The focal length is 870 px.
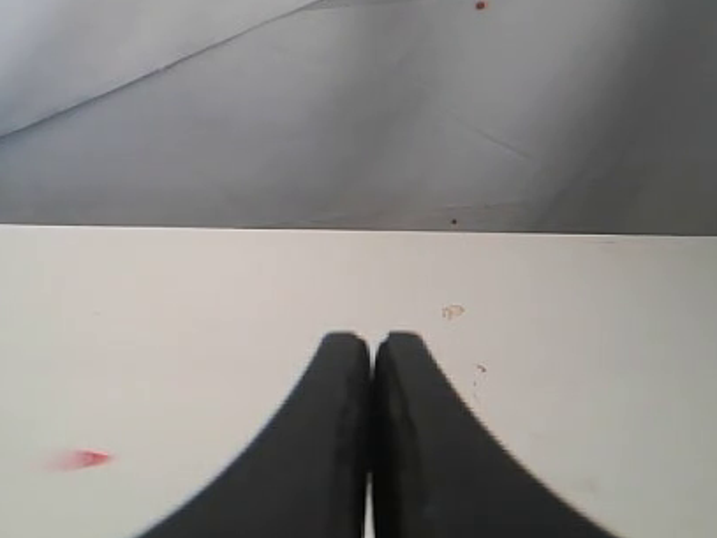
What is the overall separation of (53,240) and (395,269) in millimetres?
275

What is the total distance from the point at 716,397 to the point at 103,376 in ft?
1.19

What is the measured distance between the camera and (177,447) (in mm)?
474

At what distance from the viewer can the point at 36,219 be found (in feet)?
3.34

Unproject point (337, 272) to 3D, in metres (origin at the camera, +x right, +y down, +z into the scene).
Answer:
(-0.016, 0.003, 0.653)

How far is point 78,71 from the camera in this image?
0.94m

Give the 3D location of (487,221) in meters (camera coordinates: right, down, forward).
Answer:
(0.149, -0.055, 1.005)

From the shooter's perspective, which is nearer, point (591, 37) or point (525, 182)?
point (591, 37)

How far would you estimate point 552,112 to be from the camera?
3.117 feet

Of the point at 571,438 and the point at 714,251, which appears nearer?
the point at 571,438

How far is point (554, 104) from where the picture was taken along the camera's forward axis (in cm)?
94.6

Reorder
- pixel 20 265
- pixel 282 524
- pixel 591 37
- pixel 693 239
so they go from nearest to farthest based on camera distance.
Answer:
pixel 282 524, pixel 20 265, pixel 693 239, pixel 591 37

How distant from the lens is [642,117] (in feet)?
3.11

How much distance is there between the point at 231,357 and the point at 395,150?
0.48 metres

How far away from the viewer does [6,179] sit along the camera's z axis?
3.270 ft

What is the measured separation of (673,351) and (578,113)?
0.45m

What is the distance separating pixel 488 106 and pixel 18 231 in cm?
50.6

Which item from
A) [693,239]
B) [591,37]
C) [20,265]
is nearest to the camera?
[20,265]

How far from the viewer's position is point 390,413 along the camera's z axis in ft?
0.31

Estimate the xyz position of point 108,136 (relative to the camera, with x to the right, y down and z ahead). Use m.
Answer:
(-0.282, -0.149, 0.972)

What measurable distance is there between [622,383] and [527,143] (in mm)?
485

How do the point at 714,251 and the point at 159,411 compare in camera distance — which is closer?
the point at 159,411

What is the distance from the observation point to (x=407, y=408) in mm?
94
